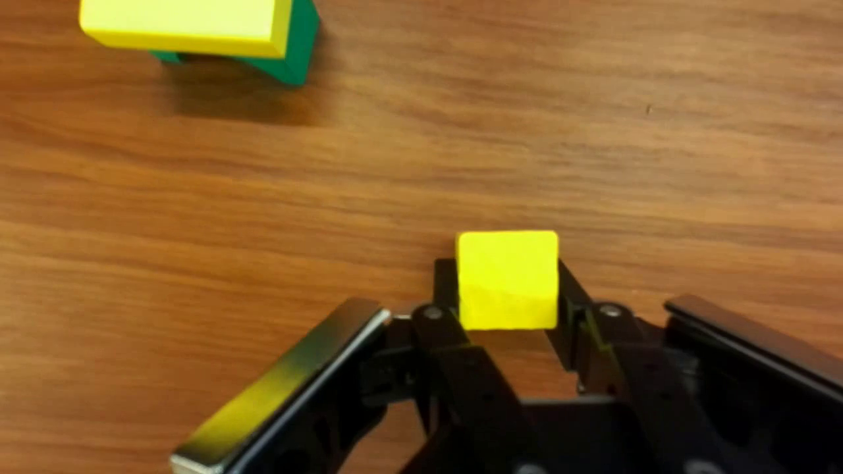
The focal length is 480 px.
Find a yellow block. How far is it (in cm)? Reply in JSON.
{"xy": [178, 20], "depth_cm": 15.3}
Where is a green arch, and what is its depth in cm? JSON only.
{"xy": [302, 52], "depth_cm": 19.0}
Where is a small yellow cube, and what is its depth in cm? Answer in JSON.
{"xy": [507, 280], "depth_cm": 15.2}
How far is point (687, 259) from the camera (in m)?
0.187
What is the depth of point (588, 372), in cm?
13.1
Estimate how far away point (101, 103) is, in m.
0.206
